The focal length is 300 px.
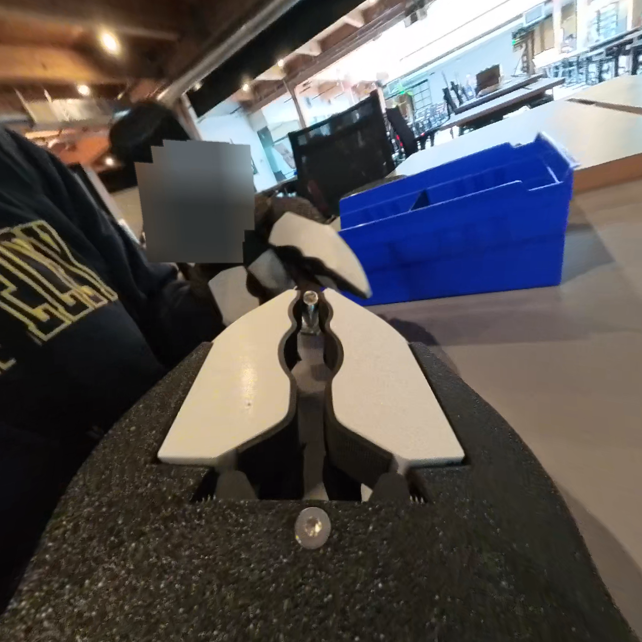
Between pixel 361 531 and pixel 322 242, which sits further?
pixel 322 242

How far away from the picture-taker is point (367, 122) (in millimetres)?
1308

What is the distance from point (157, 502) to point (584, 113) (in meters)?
1.145

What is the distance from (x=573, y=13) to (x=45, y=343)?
7.463 m

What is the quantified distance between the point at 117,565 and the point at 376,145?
1.530 meters

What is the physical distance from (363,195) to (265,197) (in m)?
0.312

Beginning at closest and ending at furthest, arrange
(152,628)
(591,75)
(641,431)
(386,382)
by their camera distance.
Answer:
(152,628), (386,382), (641,431), (591,75)

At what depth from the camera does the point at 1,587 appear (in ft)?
0.681

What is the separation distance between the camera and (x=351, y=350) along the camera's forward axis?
92 mm

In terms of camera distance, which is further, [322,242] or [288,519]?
[322,242]

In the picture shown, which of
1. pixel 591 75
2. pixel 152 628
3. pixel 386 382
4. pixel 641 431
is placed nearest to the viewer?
pixel 152 628

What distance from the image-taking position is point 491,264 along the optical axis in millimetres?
287

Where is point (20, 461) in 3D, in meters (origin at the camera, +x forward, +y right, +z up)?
(0.207, -0.210, -0.098)

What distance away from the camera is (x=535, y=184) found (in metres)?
0.392

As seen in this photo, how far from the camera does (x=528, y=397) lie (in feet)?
0.641

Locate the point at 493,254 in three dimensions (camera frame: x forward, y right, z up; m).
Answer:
(0.280, 0.155, 0.061)

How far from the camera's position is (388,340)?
9.6 centimetres

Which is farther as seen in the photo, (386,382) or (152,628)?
(386,382)

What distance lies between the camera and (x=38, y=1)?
286.2 centimetres

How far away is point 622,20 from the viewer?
170.18 inches

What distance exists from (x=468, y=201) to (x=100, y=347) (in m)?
0.350

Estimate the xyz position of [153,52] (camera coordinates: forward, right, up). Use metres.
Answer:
(4.490, -2.551, 4.068)

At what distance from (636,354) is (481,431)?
203 millimetres
